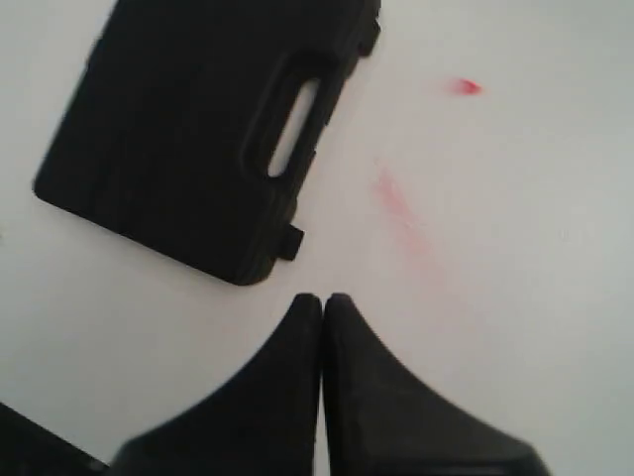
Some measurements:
spatial distance the surface at column 552, row 309 to the surface at column 547, row 326 = 0.5 inches
lens-to-surface at column 547, row 326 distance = 14.1 inches
camera-to-surface at column 24, row 403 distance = 18.0 inches
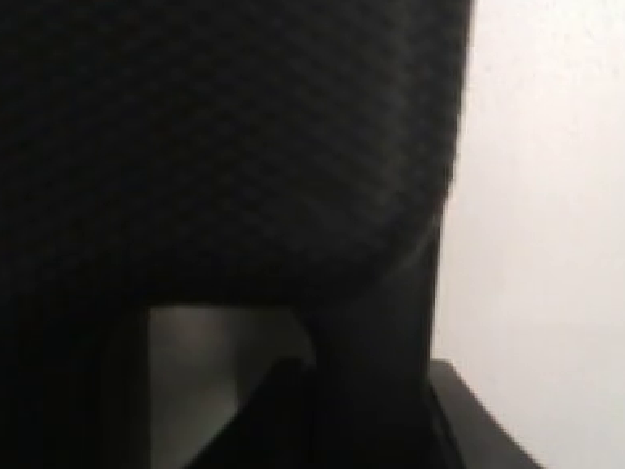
spatial distance the surface at column 290, row 326 to the surface at column 168, row 426 = 1.1 inches
lens-to-surface at column 463, row 344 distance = 5.4 inches
camera-to-surface at column 192, row 392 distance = 5.4 inches
